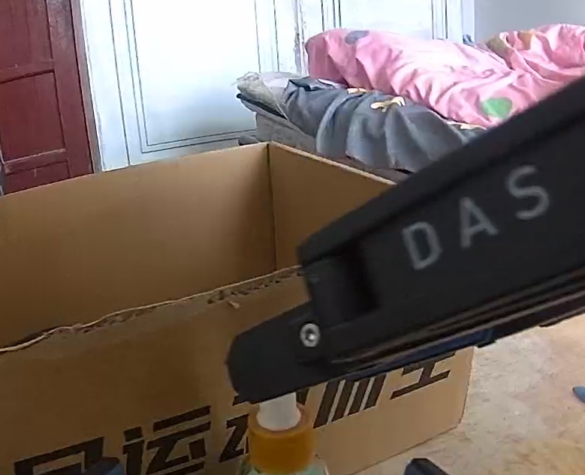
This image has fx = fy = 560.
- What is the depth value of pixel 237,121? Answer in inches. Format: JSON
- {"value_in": 87.4}
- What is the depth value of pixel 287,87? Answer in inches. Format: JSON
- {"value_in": 44.7}
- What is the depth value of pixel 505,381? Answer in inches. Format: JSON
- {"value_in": 12.3}
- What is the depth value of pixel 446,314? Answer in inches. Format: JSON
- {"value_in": 2.6}
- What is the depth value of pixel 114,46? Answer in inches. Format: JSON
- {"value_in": 76.3}
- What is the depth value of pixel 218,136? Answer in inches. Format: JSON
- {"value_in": 86.9}
